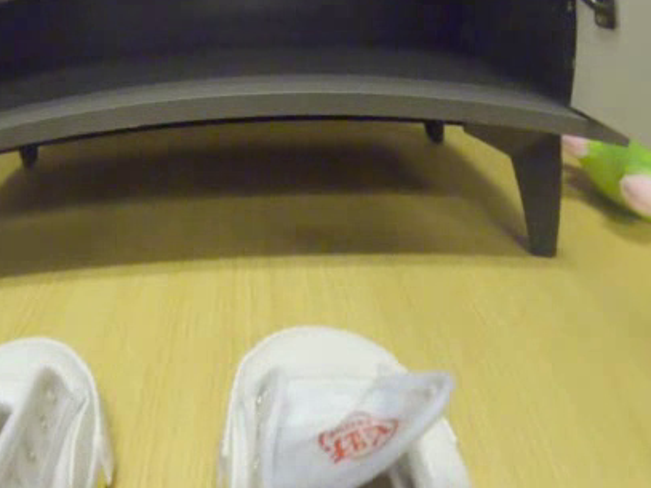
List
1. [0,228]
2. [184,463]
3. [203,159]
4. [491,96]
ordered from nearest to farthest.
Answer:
[184,463]
[491,96]
[0,228]
[203,159]

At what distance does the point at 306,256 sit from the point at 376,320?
78 millimetres

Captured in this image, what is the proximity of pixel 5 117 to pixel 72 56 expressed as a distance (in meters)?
0.262

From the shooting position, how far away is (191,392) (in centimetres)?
22.2

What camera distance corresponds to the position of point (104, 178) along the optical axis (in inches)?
18.33

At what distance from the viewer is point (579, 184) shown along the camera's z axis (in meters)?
0.516

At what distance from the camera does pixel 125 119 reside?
25.3 cm

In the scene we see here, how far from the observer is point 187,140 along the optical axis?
0.560 metres

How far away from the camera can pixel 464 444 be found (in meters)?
0.204

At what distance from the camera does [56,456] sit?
5.32 inches

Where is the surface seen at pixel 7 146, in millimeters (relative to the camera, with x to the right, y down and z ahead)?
(-167, -74, 242)

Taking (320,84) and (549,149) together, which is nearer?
(320,84)

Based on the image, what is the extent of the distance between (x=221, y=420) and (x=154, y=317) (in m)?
0.092

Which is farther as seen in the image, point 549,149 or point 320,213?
point 320,213

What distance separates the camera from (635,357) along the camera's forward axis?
0.270 meters

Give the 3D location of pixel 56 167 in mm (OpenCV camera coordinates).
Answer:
(-283, -113, 508)

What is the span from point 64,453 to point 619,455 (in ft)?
0.816
